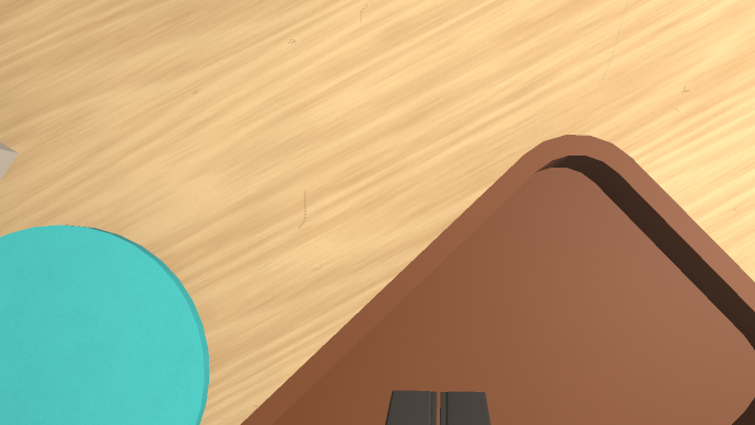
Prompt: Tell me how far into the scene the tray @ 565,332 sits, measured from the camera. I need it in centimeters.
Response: 17.2 cm

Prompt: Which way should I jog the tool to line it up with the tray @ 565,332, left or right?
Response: right

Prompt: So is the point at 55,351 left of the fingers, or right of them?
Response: left

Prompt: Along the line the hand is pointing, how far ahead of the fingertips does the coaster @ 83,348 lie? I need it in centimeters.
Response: 3.9 cm

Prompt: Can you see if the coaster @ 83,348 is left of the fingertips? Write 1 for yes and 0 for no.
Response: 1

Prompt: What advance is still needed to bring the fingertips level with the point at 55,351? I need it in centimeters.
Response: 3.8 cm

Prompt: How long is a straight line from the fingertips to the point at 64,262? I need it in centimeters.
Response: 12.6 cm

